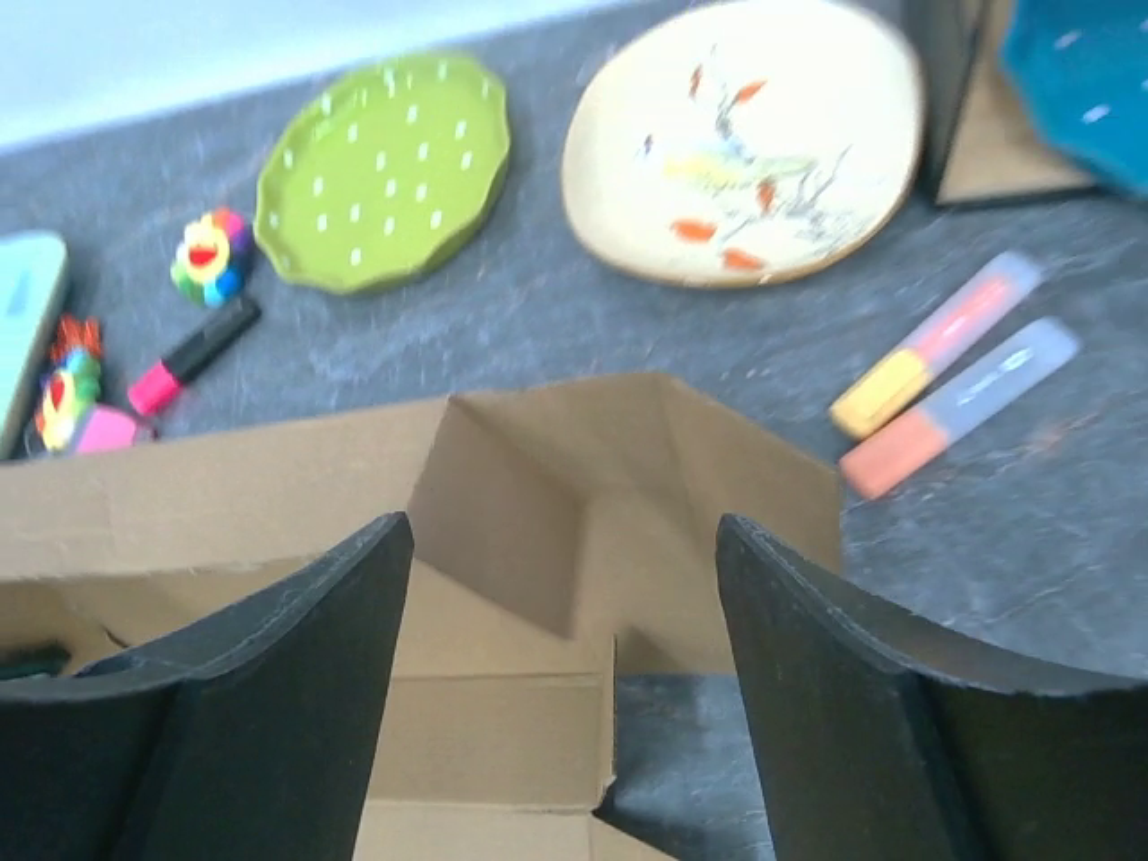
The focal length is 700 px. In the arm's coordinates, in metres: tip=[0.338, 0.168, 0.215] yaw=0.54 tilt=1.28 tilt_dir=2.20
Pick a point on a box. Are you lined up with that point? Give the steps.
Box: pixel (564, 503)
Where the gripper would land if it went straight down: (681, 625)
Offset right in the picture ≈ -0.024 m
Offset up in the picture ≈ 0.031 m
Picture right, in the arm's axes = (cos(yaw), sin(yaw)) = (cos(0.54), sin(0.54)) = (0.858, 0.514)
Picture up, in the arm's axes = (-sin(yaw), cos(yaw)) = (-0.514, 0.858)
Move = offset right × picture right + offset up × picture up = -0.024 × (0.858, 0.514) + 0.031 × (-0.514, 0.858) = (-0.037, 0.014) m
Goal = tip + move = (0.338, 0.168) + (-0.037, 0.014) = (0.301, 0.182) m
Length of the move = √((-0.037)² + 0.014²) = 0.040 m
Lined up (within 0.02 m)? 0.040 ≥ 0.02, so no
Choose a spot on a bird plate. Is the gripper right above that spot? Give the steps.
Bird plate: pixel (743, 147)
Where the gripper would land if it went straight down: (681, 625)
Offset right in the picture ≈ 0.050 m
Offset up in the picture ≈ 0.268 m
Picture right, in the arm's axes = (cos(yaw), sin(yaw)) = (cos(0.54), sin(0.54)) = (0.858, 0.514)
Picture up, in the arm's axes = (-sin(yaw), cos(yaw)) = (-0.514, 0.858)
Move = offset right × picture right + offset up × picture up = 0.050 × (0.858, 0.514) + 0.268 × (-0.514, 0.858) = (-0.095, 0.256) m
Goal = tip + move = (0.338, 0.168) + (-0.095, 0.256) = (0.243, 0.424) m
Length of the move = √((-0.095)² + 0.256²) = 0.273 m
Lined up (within 0.02 m)? 0.273 ≥ 0.02, so no
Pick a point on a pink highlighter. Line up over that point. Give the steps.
Pink highlighter: pixel (205, 345)
Where the gripper would land if it went straight down: (681, 625)
Offset right in the picture ≈ -0.315 m
Offset up in the picture ≈ 0.204 m
Picture right, in the arm's axes = (cos(yaw), sin(yaw)) = (cos(0.54), sin(0.54)) = (0.858, 0.514)
Picture up, in the arm's axes = (-sin(yaw), cos(yaw)) = (-0.514, 0.858)
Move = offset right × picture right + offset up × picture up = -0.315 × (0.858, 0.514) + 0.204 × (-0.514, 0.858) = (-0.375, 0.013) m
Goal = tip + move = (0.338, 0.168) + (-0.375, 0.013) = (-0.037, 0.181) m
Length of the move = √((-0.375)² + 0.013²) = 0.375 m
Lined up to begin with (within 0.02 m)? 0.375 ≥ 0.02, so no
